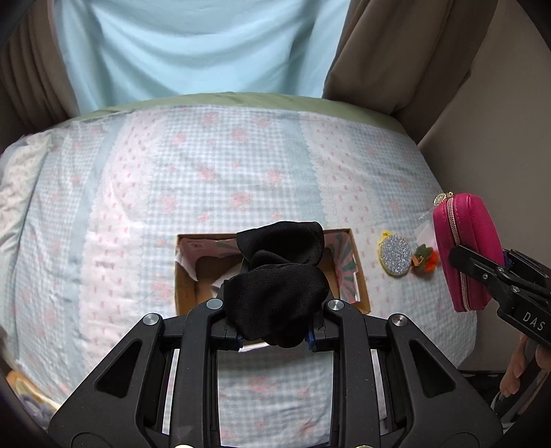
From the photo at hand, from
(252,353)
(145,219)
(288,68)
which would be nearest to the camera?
(252,353)

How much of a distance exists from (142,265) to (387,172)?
717mm

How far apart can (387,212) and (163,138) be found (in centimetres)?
67.1

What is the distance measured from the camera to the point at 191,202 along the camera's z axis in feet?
1.500

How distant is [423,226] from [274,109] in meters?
0.601

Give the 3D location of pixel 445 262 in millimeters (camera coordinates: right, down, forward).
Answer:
(142, 43, 132)

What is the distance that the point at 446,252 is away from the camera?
13.0 centimetres

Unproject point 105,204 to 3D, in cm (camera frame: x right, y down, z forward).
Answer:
(-43.1, -1.7, 40.8)

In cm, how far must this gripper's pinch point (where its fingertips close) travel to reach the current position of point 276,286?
5.0

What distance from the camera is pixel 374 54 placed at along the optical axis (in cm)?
54.8

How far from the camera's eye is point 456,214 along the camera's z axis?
0.387 ft

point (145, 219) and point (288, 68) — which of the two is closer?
point (145, 219)

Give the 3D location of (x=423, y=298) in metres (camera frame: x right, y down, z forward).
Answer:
(0.396, 0.236, 0.432)

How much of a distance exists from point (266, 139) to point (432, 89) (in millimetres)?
772

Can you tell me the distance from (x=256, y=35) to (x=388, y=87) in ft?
1.860

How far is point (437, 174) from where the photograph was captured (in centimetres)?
78.4

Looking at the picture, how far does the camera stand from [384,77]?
0.621m

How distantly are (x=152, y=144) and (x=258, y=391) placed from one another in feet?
2.159

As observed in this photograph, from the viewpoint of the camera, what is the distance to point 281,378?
317mm

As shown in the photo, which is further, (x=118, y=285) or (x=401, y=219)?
(x=401, y=219)

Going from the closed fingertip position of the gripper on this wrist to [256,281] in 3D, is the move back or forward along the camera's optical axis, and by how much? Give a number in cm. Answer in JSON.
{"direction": "back", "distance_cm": 4.9}

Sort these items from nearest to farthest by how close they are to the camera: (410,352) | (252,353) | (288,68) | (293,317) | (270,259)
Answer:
(410,352), (293,317), (270,259), (252,353), (288,68)

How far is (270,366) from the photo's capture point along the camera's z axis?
32.7 centimetres

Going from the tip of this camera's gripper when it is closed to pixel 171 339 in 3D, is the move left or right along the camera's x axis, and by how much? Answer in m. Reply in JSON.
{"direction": "left", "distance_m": 0.041}

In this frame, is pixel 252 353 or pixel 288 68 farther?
pixel 288 68

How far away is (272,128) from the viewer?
59.7 centimetres

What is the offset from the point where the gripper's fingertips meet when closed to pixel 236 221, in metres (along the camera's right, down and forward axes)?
(-0.085, -0.012, 0.327)
